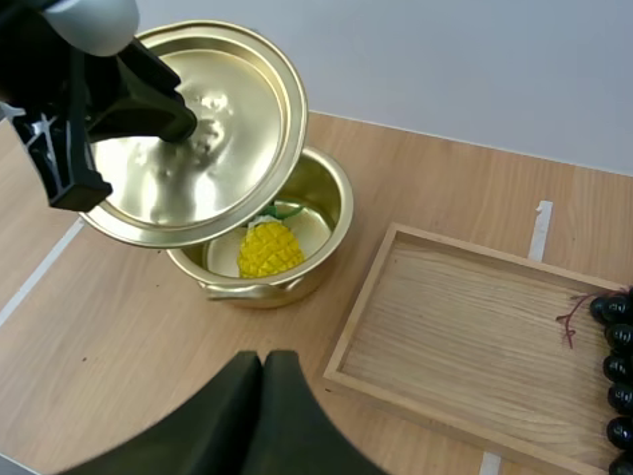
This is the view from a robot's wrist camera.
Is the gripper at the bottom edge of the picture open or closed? It looks closed, with its two dark fingertips together.
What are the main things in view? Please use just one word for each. Lid, pot, pineapple, tray, grapes, grippers, table
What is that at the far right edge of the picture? A bunch of black grapes
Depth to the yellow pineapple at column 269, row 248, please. 17.0in
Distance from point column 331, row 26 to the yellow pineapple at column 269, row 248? 9.5in
